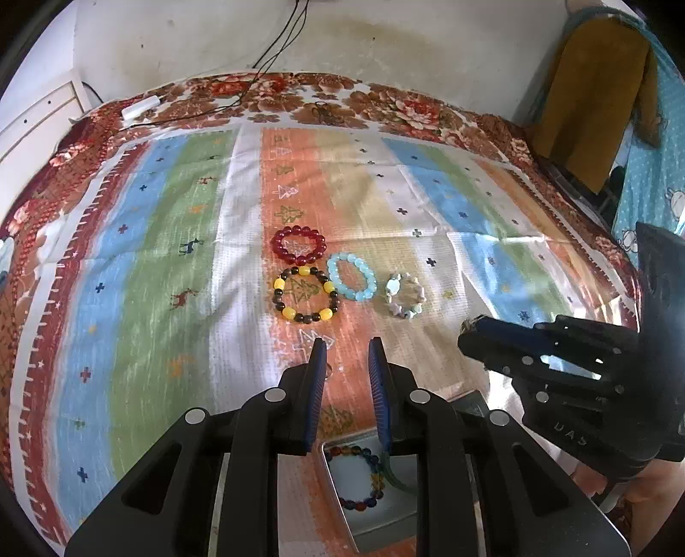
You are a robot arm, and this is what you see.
Q: distance from camera to pixel (x=336, y=190)? Report lengths in millimeters. Tell me briefly.
A: Approximately 436 mm.
Q: In this picture, how far from the camera is pixel (x=465, y=85)? Report lengths in millimeters. Tell me briefly.
A: Depth: 841 mm.
Q: Can you tell how far pixel (x=524, y=166) is from the camera? Report lengths in millimeters. Answer in a sentence.
A: Pixel (x=524, y=166) sits about 864 mm away.
Q: What's the range from the camera to pixel (x=439, y=74)? Report lengths in millimeters. Answer in a sentence.
A: It's about 801 mm away.
Q: How far is it from pixel (x=439, y=74) over to pixel (x=336, y=190)? Report lengths in millimeters. Tell me briefly.
A: Somewhere around 902 mm.
Q: What's the camera's distance to pixel (x=335, y=442)? Report lengths in millimeters. Tell me briefly.
A: Looks like 155 mm.
Q: In this picture, how far from the camera is pixel (x=192, y=379)? Report lengths in millimeters. Tell me briefly.
A: Estimated at 205 mm.
